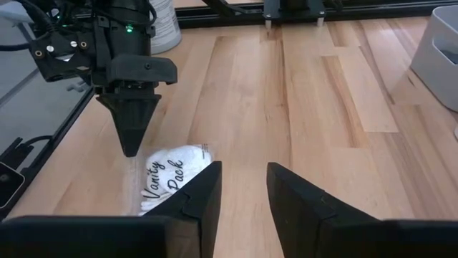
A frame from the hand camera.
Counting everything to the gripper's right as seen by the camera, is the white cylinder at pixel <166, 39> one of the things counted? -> No.
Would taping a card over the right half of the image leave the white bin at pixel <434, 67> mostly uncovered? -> No.
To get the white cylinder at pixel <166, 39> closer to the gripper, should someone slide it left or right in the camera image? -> Right.
